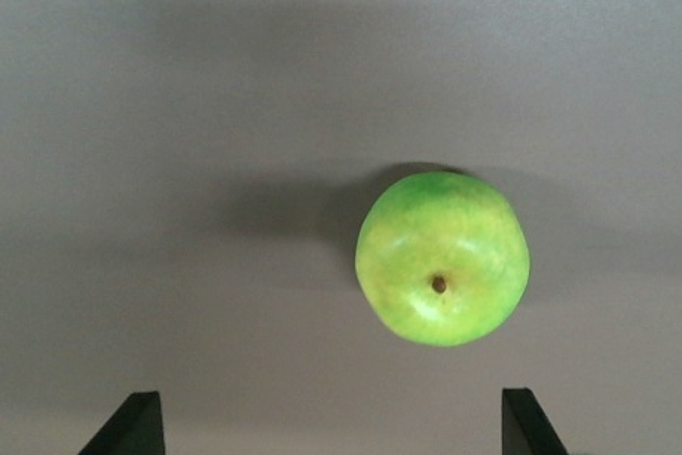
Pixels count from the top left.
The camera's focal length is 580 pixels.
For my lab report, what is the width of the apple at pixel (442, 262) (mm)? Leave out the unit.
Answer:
79
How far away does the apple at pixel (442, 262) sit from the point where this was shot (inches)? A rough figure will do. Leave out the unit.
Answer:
10
